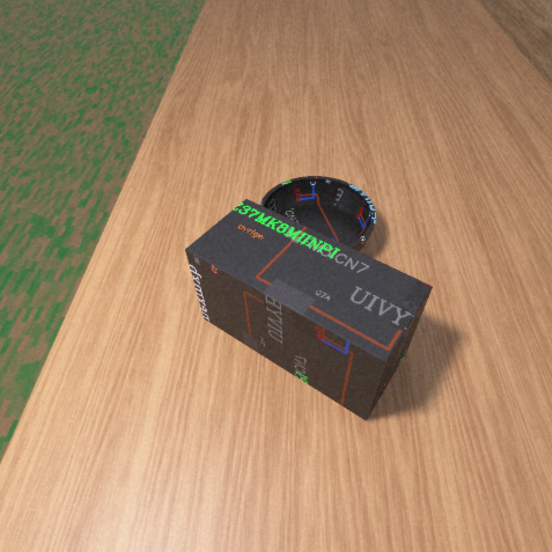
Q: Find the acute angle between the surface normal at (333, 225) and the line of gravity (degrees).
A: approx. 0 deg
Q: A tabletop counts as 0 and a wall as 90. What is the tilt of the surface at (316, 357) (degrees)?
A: approx. 90 deg
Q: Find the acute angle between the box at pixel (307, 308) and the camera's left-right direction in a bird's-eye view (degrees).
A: approx. 36 deg
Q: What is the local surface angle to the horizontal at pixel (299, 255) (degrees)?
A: approx. 0 deg
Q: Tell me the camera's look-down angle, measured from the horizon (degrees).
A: approx. 49 deg
